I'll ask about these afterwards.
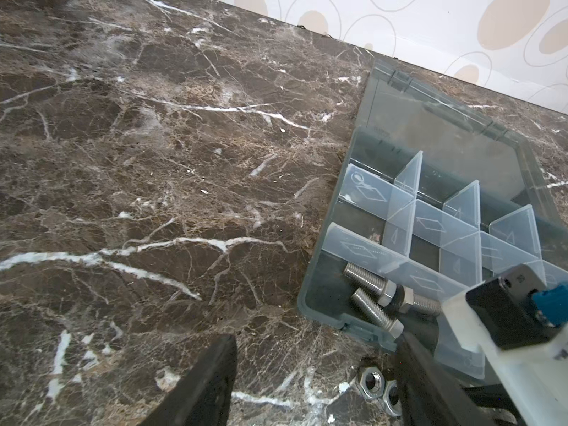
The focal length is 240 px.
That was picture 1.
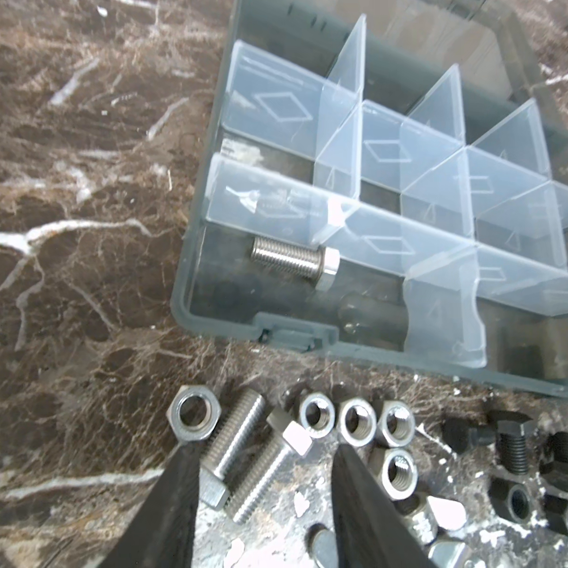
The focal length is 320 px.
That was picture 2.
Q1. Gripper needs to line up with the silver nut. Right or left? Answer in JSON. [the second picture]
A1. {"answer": "left"}

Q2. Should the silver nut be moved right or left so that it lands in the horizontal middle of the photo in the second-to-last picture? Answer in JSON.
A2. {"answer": "left"}

